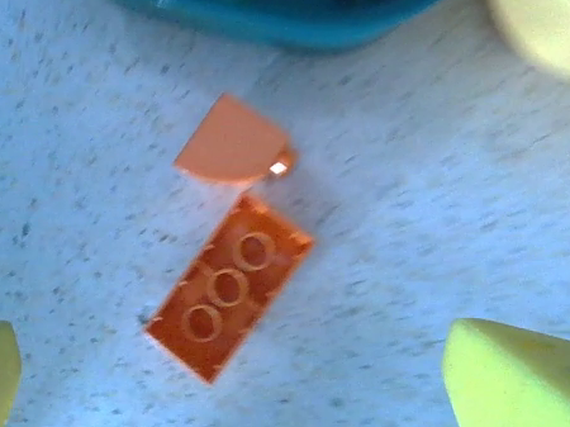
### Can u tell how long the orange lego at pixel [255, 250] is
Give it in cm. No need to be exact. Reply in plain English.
In the real world, the longest dimension of the orange lego at pixel [255, 250] is about 6 cm.

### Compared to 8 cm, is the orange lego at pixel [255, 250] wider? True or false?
false

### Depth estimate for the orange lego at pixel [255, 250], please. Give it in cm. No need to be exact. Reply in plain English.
The range from the camera to the orange lego at pixel [255, 250] is 18 cm.

